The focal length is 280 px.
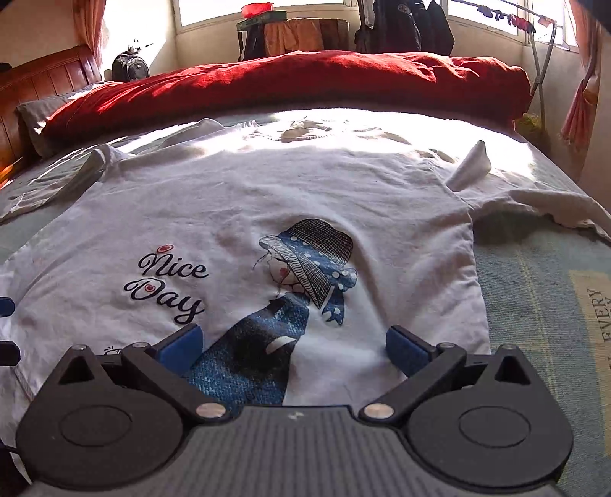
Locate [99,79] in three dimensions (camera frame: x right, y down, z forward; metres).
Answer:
(-1.229, -1.153, 1.186)

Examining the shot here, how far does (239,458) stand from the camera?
43 mm

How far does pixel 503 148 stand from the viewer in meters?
0.380

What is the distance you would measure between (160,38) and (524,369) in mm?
2892

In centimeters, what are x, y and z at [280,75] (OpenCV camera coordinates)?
(-3.8, -47.0, 60.2)

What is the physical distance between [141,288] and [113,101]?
94.7cm

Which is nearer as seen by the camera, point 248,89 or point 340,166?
point 340,166

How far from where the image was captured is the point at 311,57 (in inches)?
23.93

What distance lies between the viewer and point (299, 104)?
61.5cm

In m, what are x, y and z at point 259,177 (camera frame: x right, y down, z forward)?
(-0.037, -0.087, 0.278)

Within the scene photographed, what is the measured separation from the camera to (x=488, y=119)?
569 millimetres

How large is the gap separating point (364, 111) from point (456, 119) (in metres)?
0.230

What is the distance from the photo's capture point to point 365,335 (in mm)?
144

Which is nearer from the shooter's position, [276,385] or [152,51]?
[276,385]

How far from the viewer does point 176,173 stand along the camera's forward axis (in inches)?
12.54

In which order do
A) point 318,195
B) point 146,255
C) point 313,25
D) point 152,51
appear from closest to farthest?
point 146,255 < point 318,195 < point 313,25 < point 152,51

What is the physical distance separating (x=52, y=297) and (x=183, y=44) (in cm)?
287.1

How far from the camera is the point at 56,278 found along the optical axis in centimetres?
19.4

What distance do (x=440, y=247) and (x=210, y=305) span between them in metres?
0.161

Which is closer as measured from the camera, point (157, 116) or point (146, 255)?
point (146, 255)

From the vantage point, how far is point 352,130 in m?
0.375

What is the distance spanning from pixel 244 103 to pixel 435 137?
490mm

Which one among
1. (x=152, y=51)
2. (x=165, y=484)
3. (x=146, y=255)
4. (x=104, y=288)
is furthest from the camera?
(x=152, y=51)
